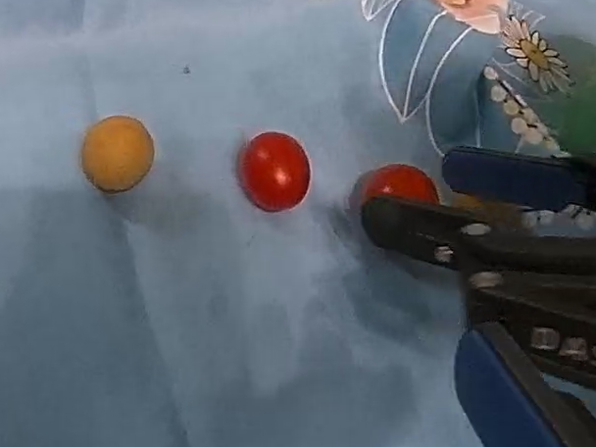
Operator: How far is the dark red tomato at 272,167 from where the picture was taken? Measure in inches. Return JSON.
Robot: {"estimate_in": 8.5}
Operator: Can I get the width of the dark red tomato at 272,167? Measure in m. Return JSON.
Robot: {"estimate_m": 0.026}
